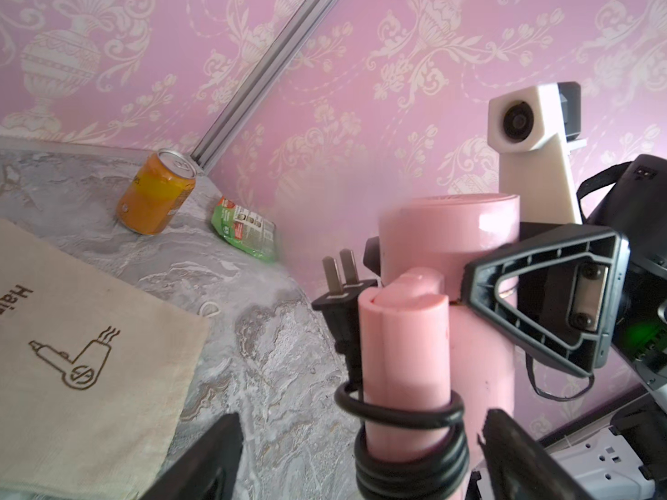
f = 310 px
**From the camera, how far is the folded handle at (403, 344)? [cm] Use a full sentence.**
The depth of the folded handle at (403, 344) is 9.8 cm.

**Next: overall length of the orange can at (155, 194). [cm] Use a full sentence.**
At full length, the orange can at (155, 194) measures close to 12.5 cm.

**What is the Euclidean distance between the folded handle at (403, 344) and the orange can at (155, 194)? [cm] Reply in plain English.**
Straight-line distance, the folded handle at (403, 344) to the orange can at (155, 194): 44.8 cm.

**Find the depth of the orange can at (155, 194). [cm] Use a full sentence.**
The estimated depth of the orange can at (155, 194) from the camera is 41.8 cm.

